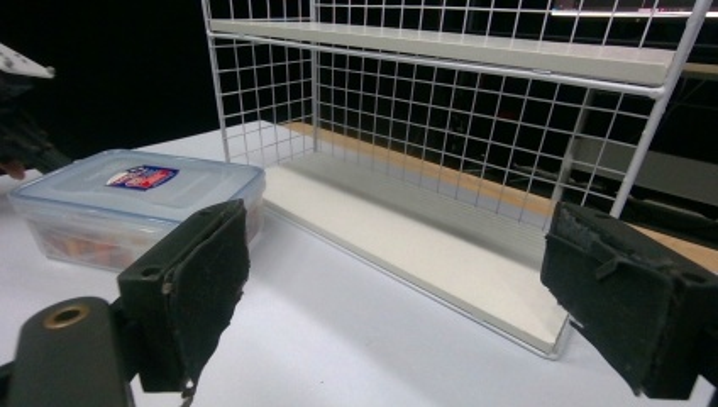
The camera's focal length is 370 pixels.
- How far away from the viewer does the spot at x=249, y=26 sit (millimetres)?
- The depth is 371 millimetres.
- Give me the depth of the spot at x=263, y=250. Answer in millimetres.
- Roughly 367 millimetres.
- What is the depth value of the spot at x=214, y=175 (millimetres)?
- Looks like 357 millimetres.
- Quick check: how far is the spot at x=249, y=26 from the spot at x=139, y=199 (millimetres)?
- Around 201 millimetres.
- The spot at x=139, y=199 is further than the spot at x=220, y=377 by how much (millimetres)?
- That's about 68 millimetres.
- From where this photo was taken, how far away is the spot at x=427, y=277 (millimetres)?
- 319 millimetres or so.
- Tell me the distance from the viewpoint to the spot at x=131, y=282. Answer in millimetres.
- Approximately 61 millimetres.
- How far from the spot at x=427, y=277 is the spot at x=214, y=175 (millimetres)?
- My estimate is 223 millimetres.
